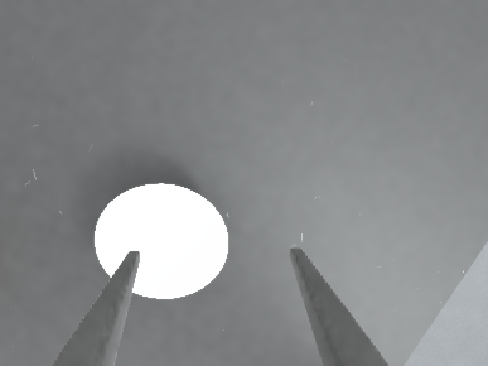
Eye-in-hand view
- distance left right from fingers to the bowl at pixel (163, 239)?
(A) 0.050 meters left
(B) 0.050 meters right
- A
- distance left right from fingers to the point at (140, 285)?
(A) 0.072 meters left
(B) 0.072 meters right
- A
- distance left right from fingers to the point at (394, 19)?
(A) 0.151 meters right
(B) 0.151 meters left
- A
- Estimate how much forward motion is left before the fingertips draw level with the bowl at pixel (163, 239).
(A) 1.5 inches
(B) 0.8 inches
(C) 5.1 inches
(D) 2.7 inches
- C
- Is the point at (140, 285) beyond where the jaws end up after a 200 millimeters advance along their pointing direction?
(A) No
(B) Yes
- A
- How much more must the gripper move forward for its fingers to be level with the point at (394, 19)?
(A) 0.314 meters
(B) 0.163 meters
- B
